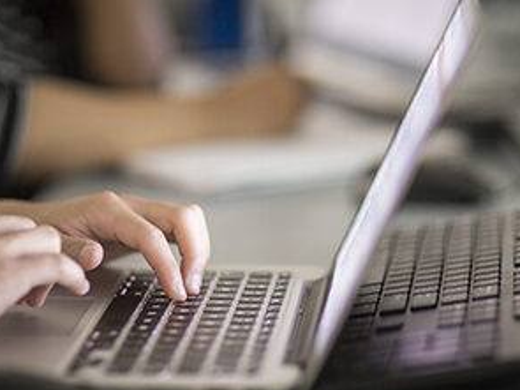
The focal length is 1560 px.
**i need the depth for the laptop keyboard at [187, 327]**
The laptop keyboard at [187, 327] sits about 0.767m away.

